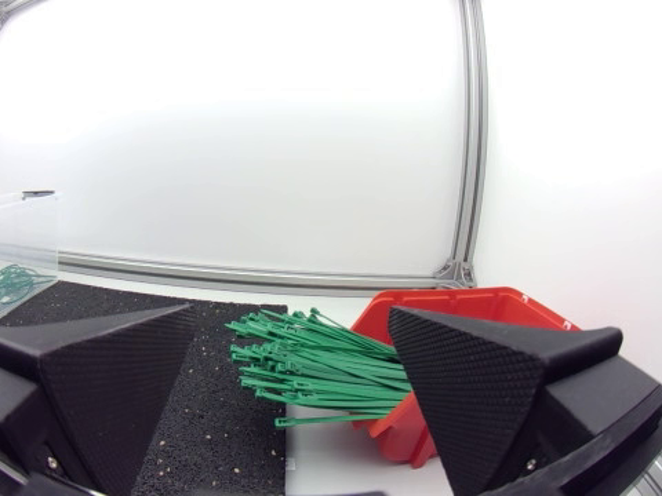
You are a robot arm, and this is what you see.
Find how much deeper pixel 76,62 is than pixel 488,328 in this image. About 0.385 m.
Find how much deeper pixel 359,62 is than pixel 162,390 in this image. About 0.479 m.
Find how much deeper pixel 251,134 is than pixel 537,316 in this image. About 0.272 m.
